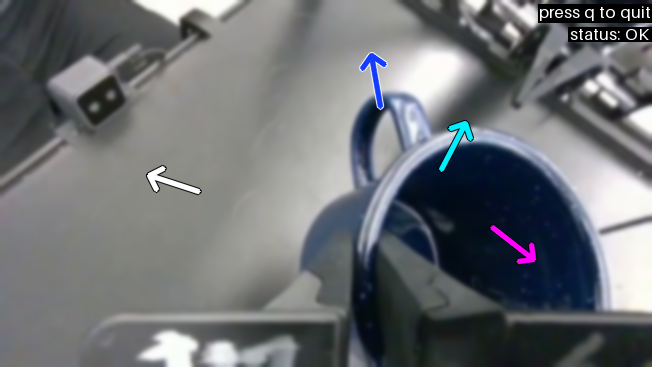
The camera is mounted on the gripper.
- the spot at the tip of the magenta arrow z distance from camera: 13.8 centimetres
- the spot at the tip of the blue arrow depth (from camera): 44.5 centimetres
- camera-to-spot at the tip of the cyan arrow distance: 44.7 centimetres
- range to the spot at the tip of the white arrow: 30.2 centimetres
